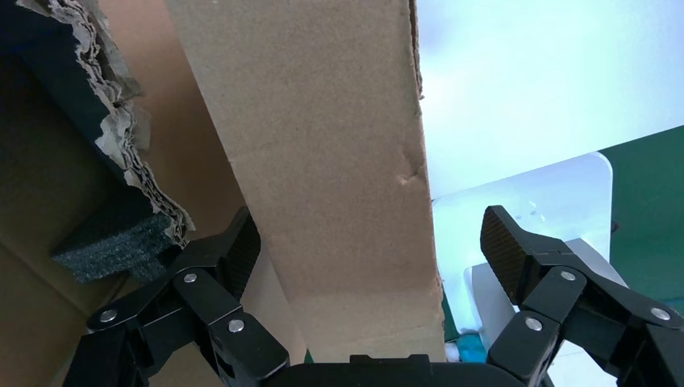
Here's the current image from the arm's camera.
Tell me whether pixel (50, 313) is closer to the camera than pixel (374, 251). No
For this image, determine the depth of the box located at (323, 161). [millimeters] The box located at (323, 161) sits about 105 millimetres away.
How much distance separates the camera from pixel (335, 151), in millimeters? I'd estimate 103 millimetres.
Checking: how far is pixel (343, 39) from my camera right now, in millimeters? 89 millimetres from the camera.
